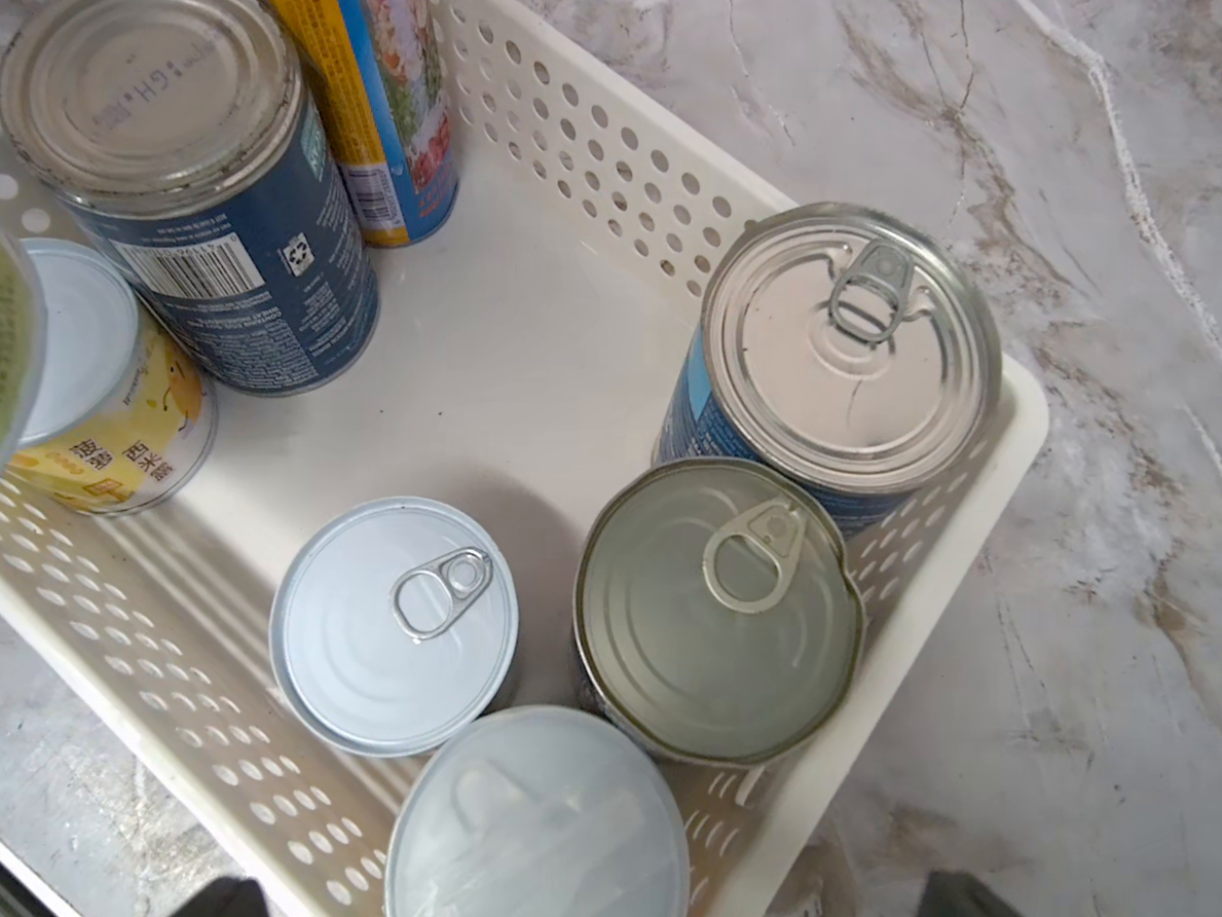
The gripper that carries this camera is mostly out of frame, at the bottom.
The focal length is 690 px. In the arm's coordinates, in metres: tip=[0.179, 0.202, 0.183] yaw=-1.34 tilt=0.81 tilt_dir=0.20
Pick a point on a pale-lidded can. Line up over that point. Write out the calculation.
Pale-lidded can: pixel (535, 879)
Where the gripper would land: (591, 857)
Gap right in the image ≈ -0.013 m
Gap up in the image ≈ -0.004 m
Image right, in the arm's axes = (cos(yaw), sin(yaw)) = (cos(-1.34), sin(-1.34)) = (0.229, -0.973)
Image up, in the arm's axes = (-sin(yaw), cos(yaw)) = (0.973, 0.229)
Move = gap right × image right + gap up × image up = -0.013 × (0.229, -0.973) + (-0.004) × (0.973, 0.229) = (-0.007, 0.012) m
Goal = tip + move = (0.179, 0.202) + (-0.007, 0.012) = (0.172, 0.214) m
Length of the move = √((-0.007)² + 0.012²) = 0.014 m
Lined up before moving (within 0.02 m)? 0.014 < 0.02, so yes
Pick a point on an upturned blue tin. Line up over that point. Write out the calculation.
Upturned blue tin: pixel (147, 83)
Where the gripper would land: (591, 857)
Gap right in the image ≈ -0.134 m
Gap up in the image ≈ 0.197 m
Image right, in the arm's axes = (cos(yaw), sin(yaw)) = (cos(-1.34), sin(-1.34)) = (0.229, -0.973)
Image up, in the arm's axes = (-sin(yaw), cos(yaw)) = (0.973, 0.229)
Move = gap right × image right + gap up × image up = -0.134 × (0.229, -0.973) + 0.197 × (0.973, 0.229) = (0.161, 0.175) m
Goal = tip + move = (0.179, 0.202) + (0.161, 0.175) = (0.340, 0.377) m
Length of the move = √(0.161² + 0.175²) = 0.238 m
Lined up before moving (within 0.02 m)? 0.238 ≥ 0.02, so no
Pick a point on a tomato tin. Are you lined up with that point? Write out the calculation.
Tomato tin: pixel (718, 607)
Where the gripper would land: (591, 857)
Gap right in the image ≈ 0.031 m
Gap up in the image ≈ 0.055 m
Image right, in the arm's axes = (cos(yaw), sin(yaw)) = (cos(-1.34), sin(-1.34)) = (0.229, -0.973)
Image up, in the arm's axes = (-sin(yaw), cos(yaw)) = (0.973, 0.229)
Move = gap right × image right + gap up × image up = 0.031 × (0.229, -0.973) + 0.055 × (0.973, 0.229) = (0.061, -0.018) m
Goal = tip + move = (0.179, 0.202) + (0.061, -0.018) = (0.240, 0.184) m
Length of the move = √(0.061² + (-0.018)²) = 0.064 m
Lined up (within 0.02 m)? 0.064 ≥ 0.02, so no
